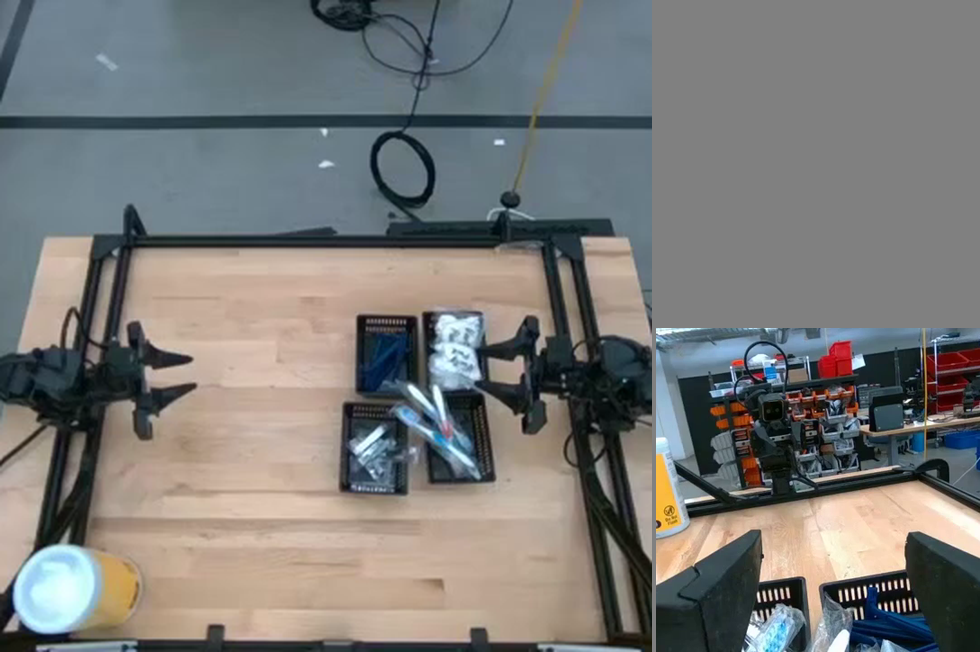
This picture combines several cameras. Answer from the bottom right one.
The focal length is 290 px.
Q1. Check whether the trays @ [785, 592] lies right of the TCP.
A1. no

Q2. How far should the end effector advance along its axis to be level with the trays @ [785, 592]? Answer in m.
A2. 0.164 meters

